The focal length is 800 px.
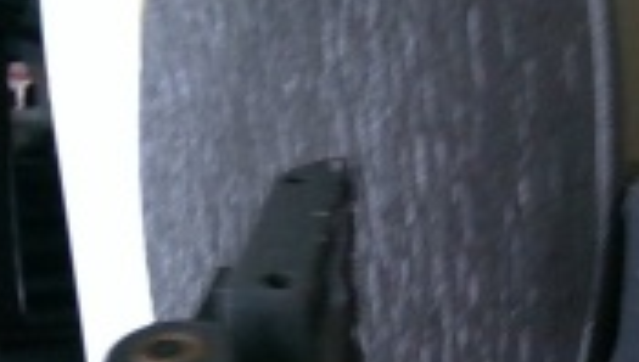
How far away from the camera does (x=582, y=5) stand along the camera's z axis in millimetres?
100

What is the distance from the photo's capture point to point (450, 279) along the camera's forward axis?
128 mm

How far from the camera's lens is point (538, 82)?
107 millimetres

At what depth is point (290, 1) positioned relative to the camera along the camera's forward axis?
0.608ft

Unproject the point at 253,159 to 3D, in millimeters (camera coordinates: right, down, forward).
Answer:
(-16, -5, 205)

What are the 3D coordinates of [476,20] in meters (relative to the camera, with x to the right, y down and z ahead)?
(0.024, -0.025, 0.122)

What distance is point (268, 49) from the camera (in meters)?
0.197

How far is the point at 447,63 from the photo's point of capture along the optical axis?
130mm

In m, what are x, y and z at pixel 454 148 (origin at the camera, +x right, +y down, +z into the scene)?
(0.022, -0.005, 0.127)

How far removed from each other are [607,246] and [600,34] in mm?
27

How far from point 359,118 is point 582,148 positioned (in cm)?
6.9

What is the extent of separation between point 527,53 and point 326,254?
4.3cm

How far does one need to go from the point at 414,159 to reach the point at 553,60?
1.61 inches

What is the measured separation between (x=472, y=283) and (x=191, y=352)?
5.8cm

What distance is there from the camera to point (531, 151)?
0.108 metres

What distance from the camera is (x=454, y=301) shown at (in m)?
0.126

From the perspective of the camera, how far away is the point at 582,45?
0.328 ft
